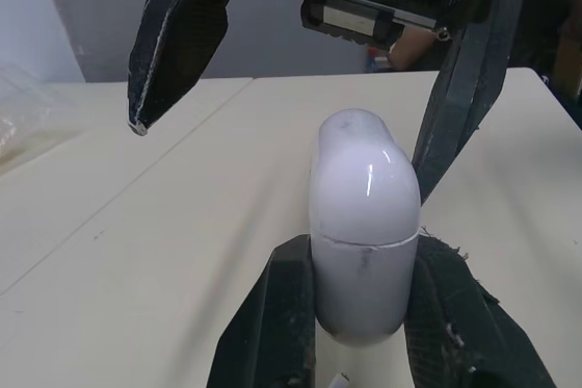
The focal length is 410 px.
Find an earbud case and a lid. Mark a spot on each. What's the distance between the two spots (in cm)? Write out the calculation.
Earbud case: pixel (364, 243), depth ≈ 7.1 cm
Lid: pixel (356, 164), depth ≈ 7.2 cm
Offset in the image plane ≈ 1.4 cm
Depth offset = 7.2 - 7.1 = 0.1 cm
Distance = sqrt(offset in the image plane^2 + depth offset^2) = sqrt(1.4^2 + 0.1^2) = 1.4 cm
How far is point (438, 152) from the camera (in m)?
0.095
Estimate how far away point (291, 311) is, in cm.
6.6
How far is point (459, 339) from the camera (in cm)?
6.2
